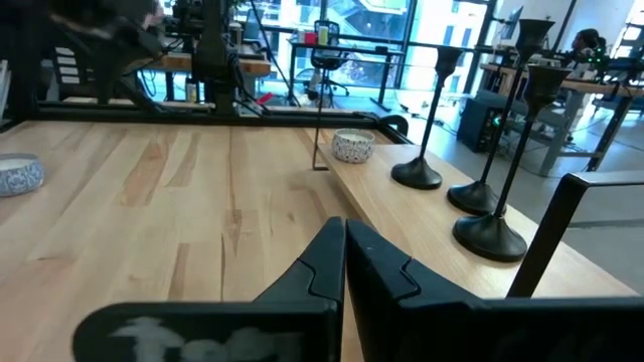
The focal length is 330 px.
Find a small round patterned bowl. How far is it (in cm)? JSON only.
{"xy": [354, 141], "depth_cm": 46.3}
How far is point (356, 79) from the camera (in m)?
4.072
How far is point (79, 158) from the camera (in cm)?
49.8
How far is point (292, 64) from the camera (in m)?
3.719
